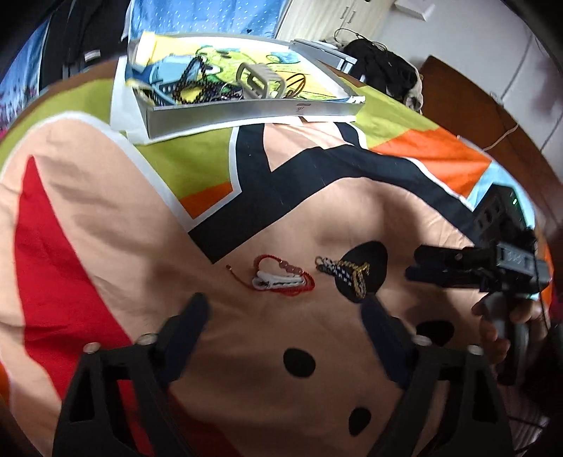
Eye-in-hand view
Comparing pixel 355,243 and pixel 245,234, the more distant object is pixel 355,243.
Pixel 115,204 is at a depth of 14.2 cm.
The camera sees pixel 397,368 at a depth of 6.4 cm.
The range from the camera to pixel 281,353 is 13.8 cm.
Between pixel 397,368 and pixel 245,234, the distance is 16.7 cm.
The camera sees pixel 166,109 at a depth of 13.5 cm.
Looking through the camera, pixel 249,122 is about 21.4 cm away.
